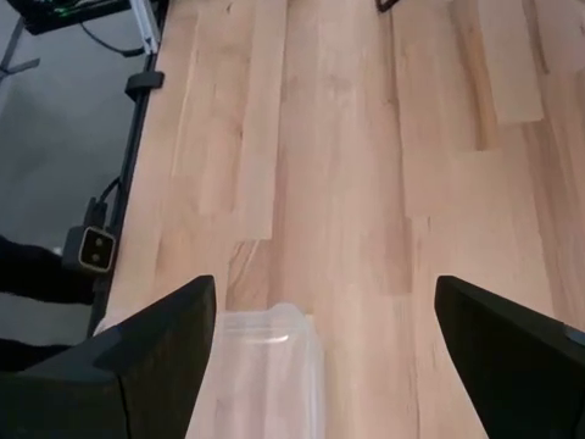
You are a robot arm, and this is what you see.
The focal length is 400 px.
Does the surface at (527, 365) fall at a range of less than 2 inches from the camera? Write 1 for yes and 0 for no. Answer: 0
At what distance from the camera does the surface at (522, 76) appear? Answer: 15.7 inches
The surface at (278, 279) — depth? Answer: 15.6 inches
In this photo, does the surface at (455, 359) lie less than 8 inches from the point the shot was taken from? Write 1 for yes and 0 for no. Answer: 1
